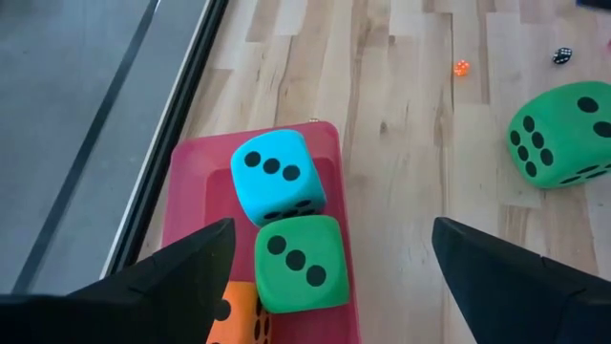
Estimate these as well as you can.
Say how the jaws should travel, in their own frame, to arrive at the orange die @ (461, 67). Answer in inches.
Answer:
right by 7.3 in / up by 2.0 in / forward by 12.6 in
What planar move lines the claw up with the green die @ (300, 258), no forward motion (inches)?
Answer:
left by 0.7 in / down by 4.0 in
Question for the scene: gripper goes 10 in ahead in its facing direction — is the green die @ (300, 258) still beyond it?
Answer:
no
